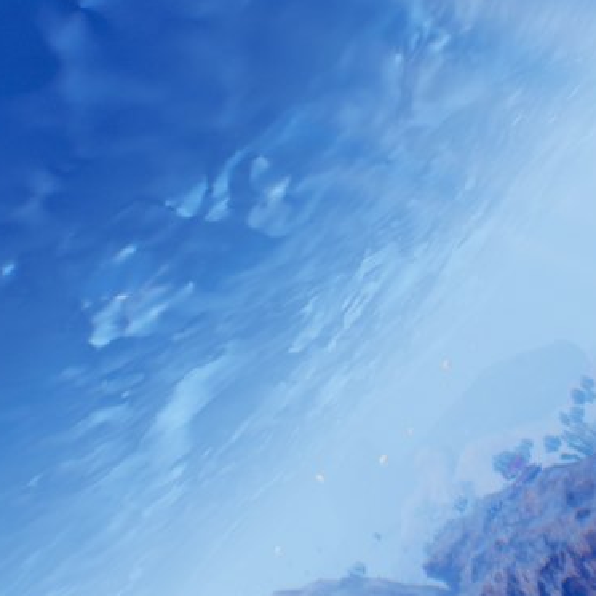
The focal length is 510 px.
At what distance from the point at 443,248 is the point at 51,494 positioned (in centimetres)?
2464

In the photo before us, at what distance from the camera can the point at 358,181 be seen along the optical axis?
17306mm

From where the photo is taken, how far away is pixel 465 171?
2493 centimetres

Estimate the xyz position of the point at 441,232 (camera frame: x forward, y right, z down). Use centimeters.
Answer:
(2951, 861, -396)

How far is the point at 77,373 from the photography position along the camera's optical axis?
13.8 meters

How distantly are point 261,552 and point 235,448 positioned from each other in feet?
171

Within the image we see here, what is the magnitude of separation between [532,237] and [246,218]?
187ft

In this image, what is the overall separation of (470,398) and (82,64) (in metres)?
39.6

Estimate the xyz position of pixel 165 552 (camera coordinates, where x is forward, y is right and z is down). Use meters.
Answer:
(33.87, -7.96, 15.42)

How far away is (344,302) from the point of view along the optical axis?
25.4 meters

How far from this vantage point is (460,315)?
202 feet

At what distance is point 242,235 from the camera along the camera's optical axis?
14.6 m

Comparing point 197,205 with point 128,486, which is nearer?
point 197,205

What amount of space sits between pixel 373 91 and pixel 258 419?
1952 centimetres

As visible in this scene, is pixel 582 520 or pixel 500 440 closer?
pixel 582 520

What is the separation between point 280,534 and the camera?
254 feet

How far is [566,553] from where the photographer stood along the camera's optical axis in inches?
276

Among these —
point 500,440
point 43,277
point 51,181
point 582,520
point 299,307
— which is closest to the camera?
point 582,520

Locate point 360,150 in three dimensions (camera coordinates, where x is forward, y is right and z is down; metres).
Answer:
(15.90, 2.04, -4.75)

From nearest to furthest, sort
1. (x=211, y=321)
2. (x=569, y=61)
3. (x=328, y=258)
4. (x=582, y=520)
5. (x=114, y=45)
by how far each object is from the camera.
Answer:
(x=582, y=520)
(x=114, y=45)
(x=211, y=321)
(x=328, y=258)
(x=569, y=61)

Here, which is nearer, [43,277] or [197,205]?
[43,277]

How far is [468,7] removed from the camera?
47.2ft

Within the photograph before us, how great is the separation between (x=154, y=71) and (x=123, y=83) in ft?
1.94
